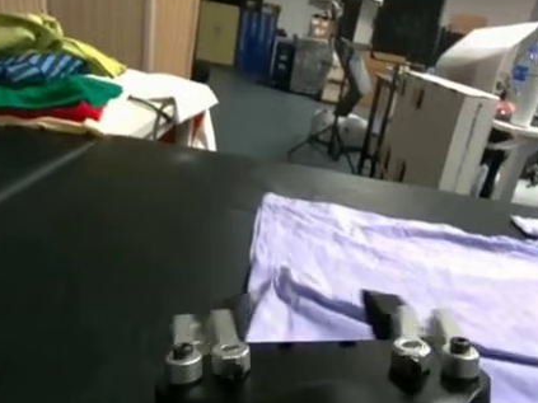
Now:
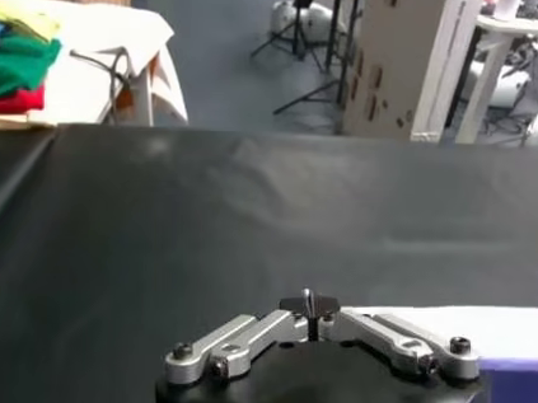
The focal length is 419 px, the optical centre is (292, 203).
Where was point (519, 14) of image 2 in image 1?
[535, 123]
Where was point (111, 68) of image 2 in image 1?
[159, 108]
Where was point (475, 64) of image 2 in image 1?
[498, 173]
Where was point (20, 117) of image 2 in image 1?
[78, 123]
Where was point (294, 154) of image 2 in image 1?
[301, 178]
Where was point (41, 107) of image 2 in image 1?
[96, 119]
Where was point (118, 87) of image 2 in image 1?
[163, 125]
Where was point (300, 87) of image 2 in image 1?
hidden
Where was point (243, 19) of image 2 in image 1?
[286, 122]
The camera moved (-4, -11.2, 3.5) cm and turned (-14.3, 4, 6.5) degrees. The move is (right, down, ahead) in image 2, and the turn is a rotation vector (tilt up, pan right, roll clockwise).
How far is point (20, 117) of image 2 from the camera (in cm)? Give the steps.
Same point in image 1: (78, 123)
Lens distortion: small
Without the rotation = (78, 123) rotated by (14.3, -4, -6.5) degrees = (6, 32)
Parallax in y = 32 - 117 = -85 px
Pixels from centre = 32 - 203 = -171 px
Depth = (focal length * move down - pixels from centre * move ahead) / parallax = (419 * (-11.2) - (-171) * 3.5) / (-85) = (-4692.8 - (-598.5)) / (-85) = -4094.3 / (-85) = 48.2 cm
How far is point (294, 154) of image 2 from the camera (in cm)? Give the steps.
Same point in image 1: (301, 178)
Lens distortion: small
Without the rotation = (301, 178) rotated by (14.3, -4, -6.5) degrees = (262, 70)
Parallax in y = 70 - 154 = -84 px
Pixels from centre = 70 - 203 = -133 px
Depth = (focal length * move down - pixels from centre * move ahead) / parallax = (419 * (-11.2) - (-133) * 3.5) / (-84) = (-4692.8 - (-465.5)) / (-84) = -4227.3 / (-84) = 50.3 cm
